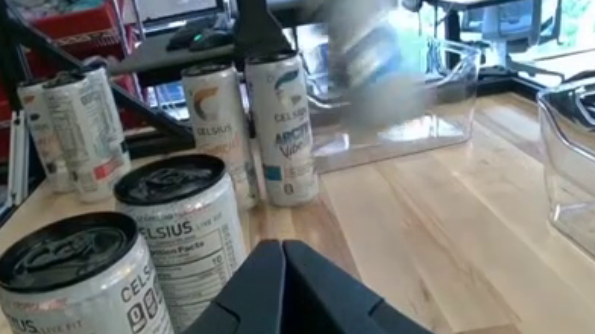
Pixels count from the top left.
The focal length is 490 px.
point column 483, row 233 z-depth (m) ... 0.431
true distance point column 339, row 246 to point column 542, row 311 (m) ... 0.159
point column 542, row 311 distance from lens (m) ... 0.338
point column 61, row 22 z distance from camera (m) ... 1.935
